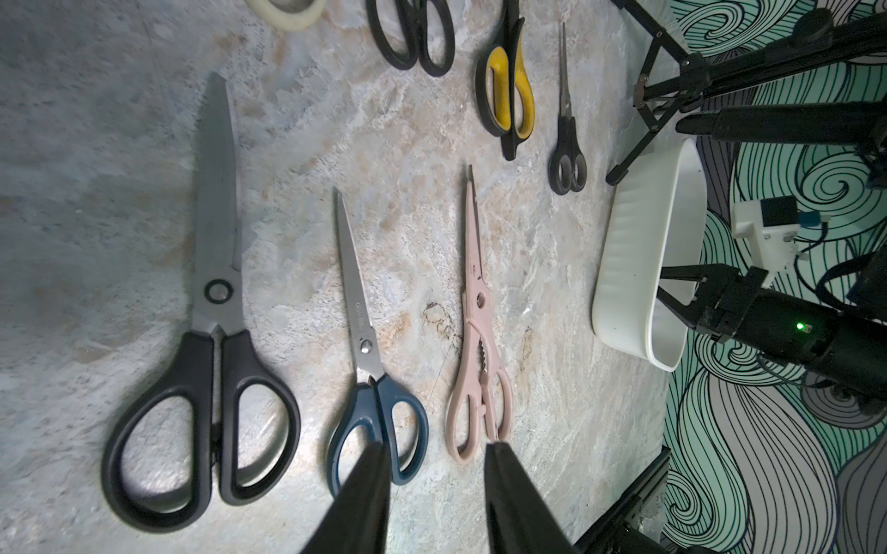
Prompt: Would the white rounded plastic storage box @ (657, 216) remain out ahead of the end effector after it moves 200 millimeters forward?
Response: Yes.

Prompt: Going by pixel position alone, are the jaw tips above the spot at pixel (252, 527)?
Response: Yes.

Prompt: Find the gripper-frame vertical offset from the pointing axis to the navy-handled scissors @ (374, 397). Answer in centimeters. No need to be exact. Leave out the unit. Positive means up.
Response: -5

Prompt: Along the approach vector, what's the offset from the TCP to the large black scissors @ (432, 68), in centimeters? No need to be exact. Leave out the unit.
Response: 16

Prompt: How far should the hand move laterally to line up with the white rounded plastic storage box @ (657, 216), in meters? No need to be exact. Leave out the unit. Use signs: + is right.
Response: 0.23

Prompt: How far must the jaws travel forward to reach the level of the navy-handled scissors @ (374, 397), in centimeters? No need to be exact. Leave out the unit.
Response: 7

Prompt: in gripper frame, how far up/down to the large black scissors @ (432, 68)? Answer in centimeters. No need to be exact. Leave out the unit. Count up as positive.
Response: 11

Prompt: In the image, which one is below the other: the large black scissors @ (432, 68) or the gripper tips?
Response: The gripper tips.

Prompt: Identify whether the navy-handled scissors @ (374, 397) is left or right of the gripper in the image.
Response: left

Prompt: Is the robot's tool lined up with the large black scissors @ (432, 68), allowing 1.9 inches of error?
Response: No.

